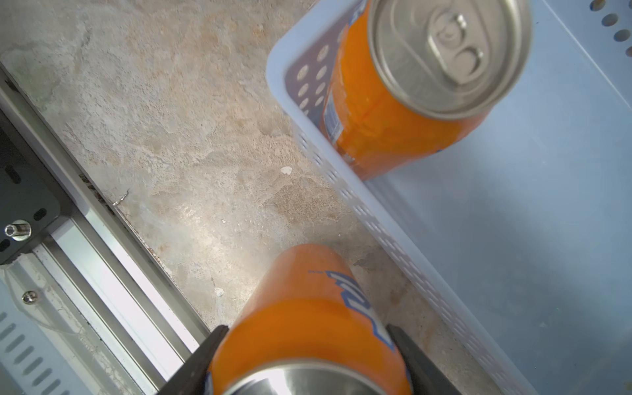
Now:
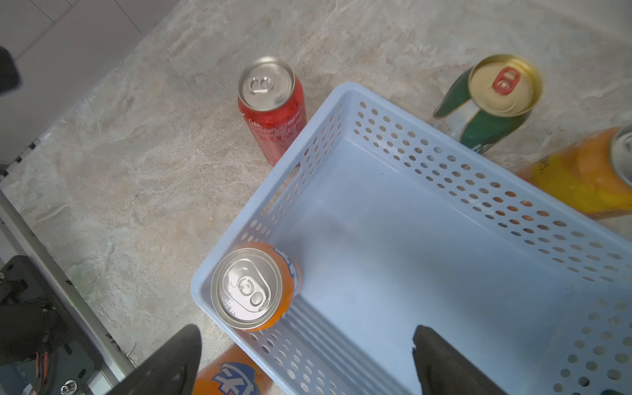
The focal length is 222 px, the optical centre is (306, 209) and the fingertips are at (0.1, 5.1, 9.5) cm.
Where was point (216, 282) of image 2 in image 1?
[372, 9]
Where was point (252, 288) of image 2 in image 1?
[461, 35]
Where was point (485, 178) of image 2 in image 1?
out of view
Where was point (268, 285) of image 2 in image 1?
[494, 39]
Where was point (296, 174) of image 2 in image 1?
out of view
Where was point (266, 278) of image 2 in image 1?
[492, 27]
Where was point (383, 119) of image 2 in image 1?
out of view
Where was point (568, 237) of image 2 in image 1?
out of view
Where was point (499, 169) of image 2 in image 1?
out of view
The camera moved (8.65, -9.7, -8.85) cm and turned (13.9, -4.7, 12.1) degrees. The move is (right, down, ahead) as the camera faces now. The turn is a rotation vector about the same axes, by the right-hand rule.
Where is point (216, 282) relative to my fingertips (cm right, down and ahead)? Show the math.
Same point in image 1: (372, 9)
Lens distortion: small
Without the rotation = (372, 9) rotated by (-13.9, 4.7, -12.1) degrees = (347, 79)
Shift in y = 79 - 282 = -203 px
Pixels from centre = 79 - 209 = -130 px
Depth = (focal length * move down - pixels from centre * move ahead) / shift = (222 * (-9.7) - (-130) * (-8.85)) / (-203) = (-2153.4 - 1150.5) / (-203) = -3303.9 / (-203) = 16.3 cm
Right of the camera ≈ -6.6 cm
Down from the camera ≈ 5.0 cm
Offset = (right, down, depth) - fingertips = (-6.6, 5.0, 16.3) - (0.1, 5.1, 9.5) = (-6.7, -0.1, 6.8) cm
Between the fingers? no
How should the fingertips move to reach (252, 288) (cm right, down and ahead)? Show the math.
Same point in image 1: (461, 35)
Lens distortion: small
Without the rotation = (461, 35) rotated by (-13.9, 4.7, -12.1) degrees = (431, 77)
Shift in y = 77 - 288 = -211 px
Pixels from centre = 77 - 209 = -132 px
Depth = (focal length * move down - pixels from centre * move ahead) / shift = (222 * (-9.7) - (-132) * (-8.85)) / (-211) = (-2153.4 - 1168.2) / (-211) = -3321.6 / (-211) = 15.7 cm
Right of the camera ≈ -3.8 cm
Down from the camera ≈ 5.2 cm
Offset = (right, down, depth) - fingertips = (-3.8, 5.2, 15.7) - (0.1, 5.1, 9.5) = (-3.9, 0.1, 6.2) cm
Between the fingers? no
